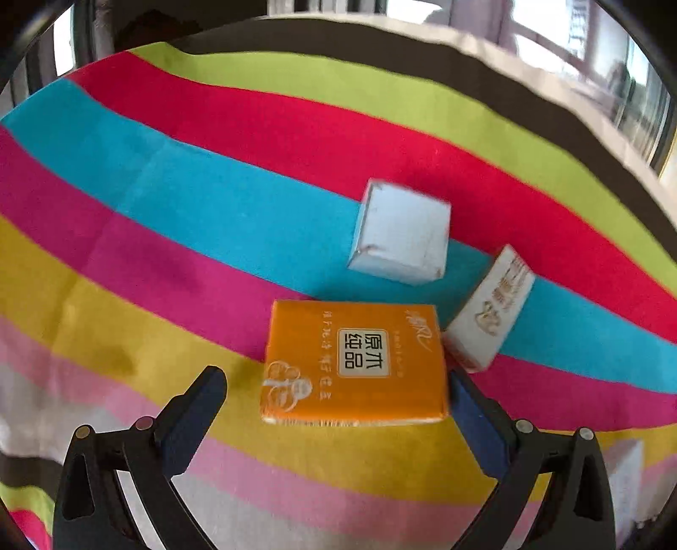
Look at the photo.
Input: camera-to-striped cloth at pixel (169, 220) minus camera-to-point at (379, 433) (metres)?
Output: Approximately 0.023 meters
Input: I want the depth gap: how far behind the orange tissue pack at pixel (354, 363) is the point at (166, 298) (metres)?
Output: Approximately 0.027 meters
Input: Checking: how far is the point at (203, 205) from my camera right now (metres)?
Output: Approximately 0.139 meters
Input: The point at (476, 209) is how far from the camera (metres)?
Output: Approximately 0.152 meters
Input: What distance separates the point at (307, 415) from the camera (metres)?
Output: Approximately 0.086 meters
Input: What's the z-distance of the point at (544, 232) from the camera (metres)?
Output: Approximately 0.148 meters
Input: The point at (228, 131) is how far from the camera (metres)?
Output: Approximately 0.148 meters
